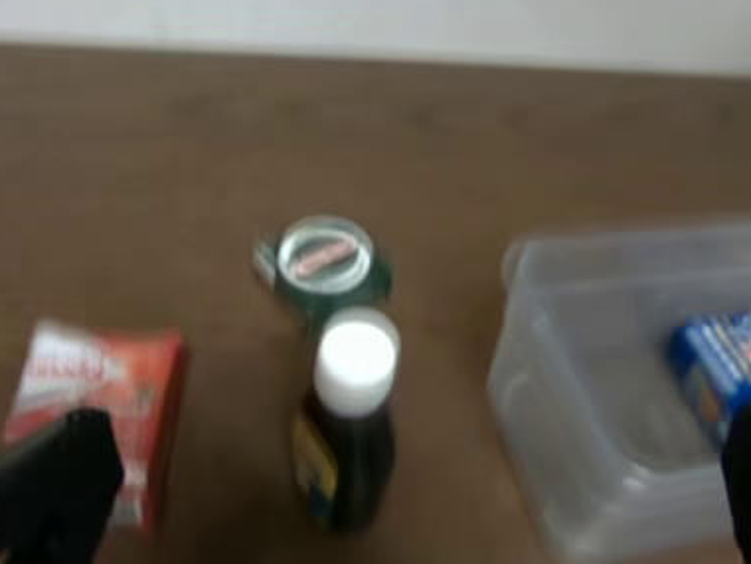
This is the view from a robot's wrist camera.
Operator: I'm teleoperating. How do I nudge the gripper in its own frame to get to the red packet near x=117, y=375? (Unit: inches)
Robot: 5.4 inches left; 5.2 inches down; 6.6 inches forward.
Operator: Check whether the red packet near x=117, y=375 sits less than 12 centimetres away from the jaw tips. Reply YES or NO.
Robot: NO.
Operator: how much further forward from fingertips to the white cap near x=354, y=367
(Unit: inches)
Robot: 4.6 inches.
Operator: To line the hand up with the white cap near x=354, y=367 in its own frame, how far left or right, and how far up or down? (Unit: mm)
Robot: 19 millimetres left; 85 millimetres down.
